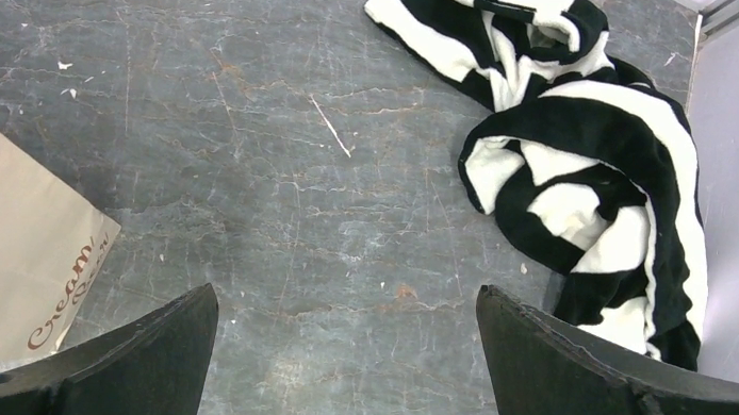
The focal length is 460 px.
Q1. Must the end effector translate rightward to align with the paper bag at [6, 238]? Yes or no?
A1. No.

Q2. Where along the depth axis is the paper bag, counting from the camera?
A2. Maybe 23.0 cm.

